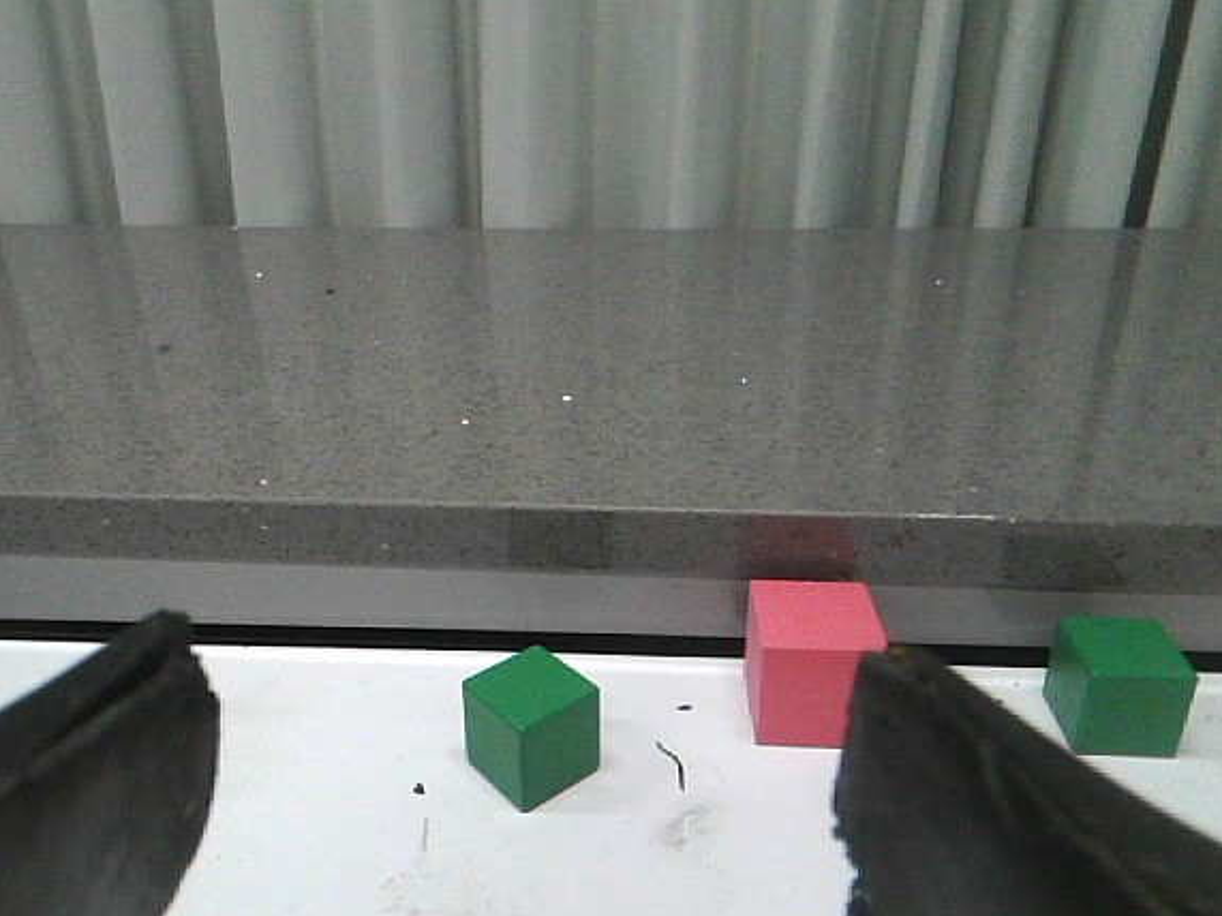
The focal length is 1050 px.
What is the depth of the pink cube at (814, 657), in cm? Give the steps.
Physical size ≈ 8.1 cm
Edges: (812, 746), (817, 583)
Size in pixels = sqrt((817 - 812)^2 + (746 - 583)^2) = 163 px
Depth = focal length * physical size / size in pixels = 1050 * 8.1 / 163 = 52.2 cm
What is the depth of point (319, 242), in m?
1.097
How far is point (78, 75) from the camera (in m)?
1.155
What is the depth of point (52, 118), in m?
1.162
